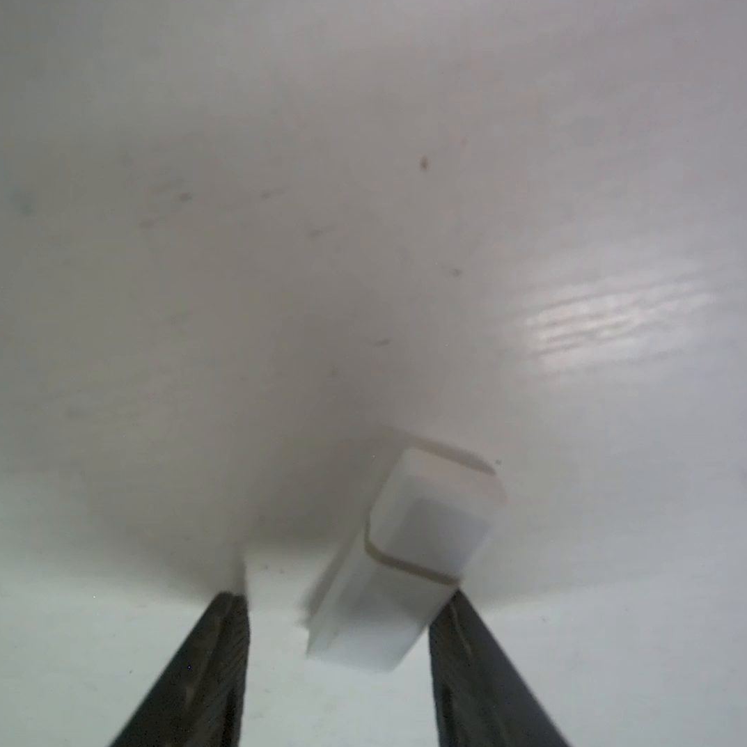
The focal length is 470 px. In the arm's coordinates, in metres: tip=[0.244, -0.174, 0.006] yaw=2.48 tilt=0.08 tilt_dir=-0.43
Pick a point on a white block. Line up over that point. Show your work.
White block: pixel (404, 559)
Going straight down, the gripper lands at: (345, 613)
Offset right in the image ≈ 0.011 m
Offset up in the image ≈ 0.019 m
Image right, in the arm's axes = (cos(yaw), sin(yaw)) = (cos(2.48), sin(2.48)) = (-0.789, 0.614)
Image up, in the arm's axes = (-sin(yaw), cos(yaw)) = (-0.614, -0.789)
Move = offset right × image right + offset up × image up = 0.011 × (-0.789, 0.614) + 0.019 × (-0.614, -0.789) = (-0.020, -0.008) m
New position = tip + move = (0.244, -0.174) + (-0.020, -0.008) = (0.224, -0.182) m
Distance to move = √((-0.020)² + (-0.008)²) = 0.022 m
Lined up before the move (within 0.02 m)? 0.022 ≥ 0.02, so no
